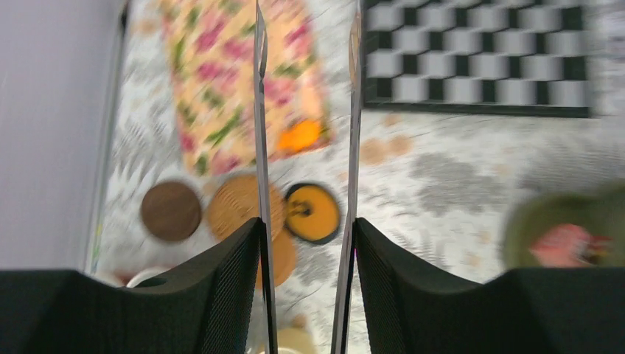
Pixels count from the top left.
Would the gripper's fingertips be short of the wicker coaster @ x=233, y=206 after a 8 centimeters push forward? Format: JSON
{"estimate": true}
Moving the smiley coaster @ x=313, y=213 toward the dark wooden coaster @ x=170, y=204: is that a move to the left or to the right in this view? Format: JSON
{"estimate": "left"}
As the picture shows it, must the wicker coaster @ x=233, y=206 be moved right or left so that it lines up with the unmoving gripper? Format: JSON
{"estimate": "right"}
